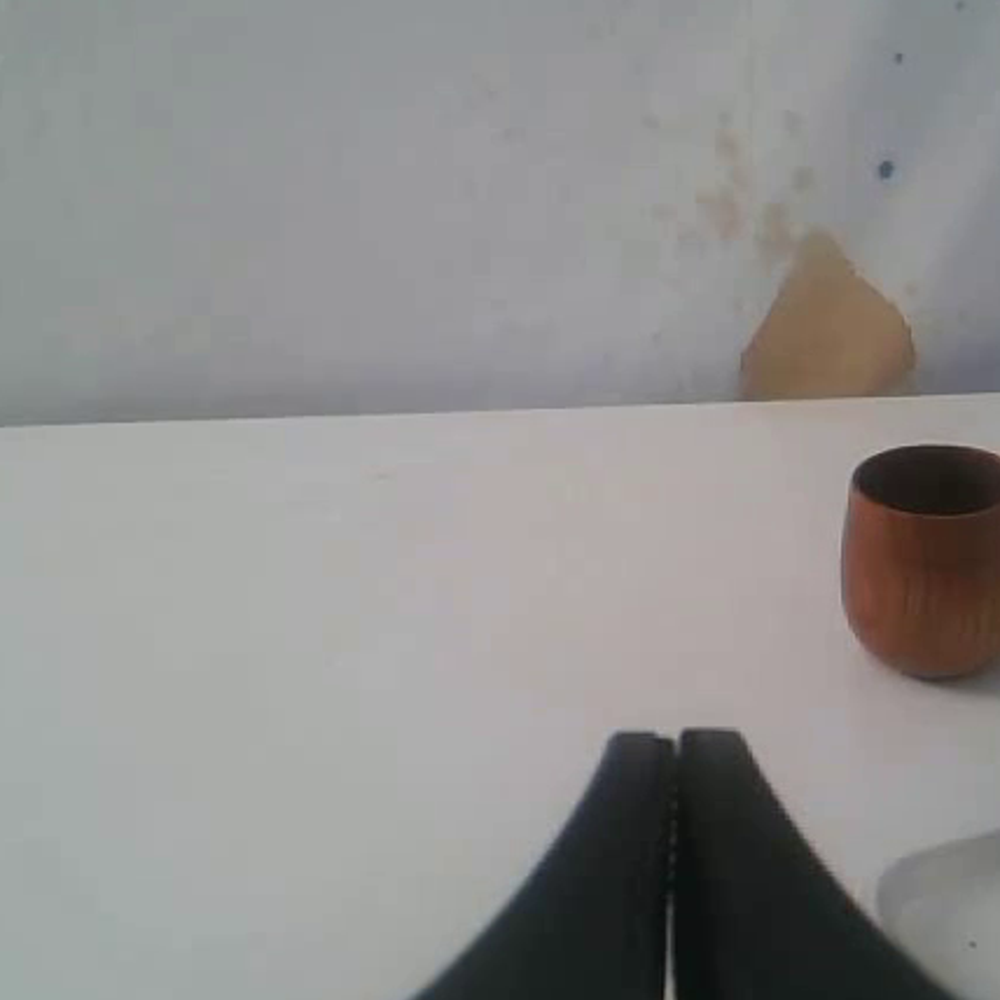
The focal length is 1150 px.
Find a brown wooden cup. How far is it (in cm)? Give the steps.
Location: (935, 545)
Endpoints: (936, 447), (936, 676)
Size in the image = 676 − 447 = 229 px
Actual size ≈ 8.9 cm
Depth = focal length × actual size / size in the image = 1150 × 8.9 / 229 = 44.7 cm
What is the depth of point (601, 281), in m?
0.691
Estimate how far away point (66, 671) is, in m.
0.495
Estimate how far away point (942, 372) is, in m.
0.710
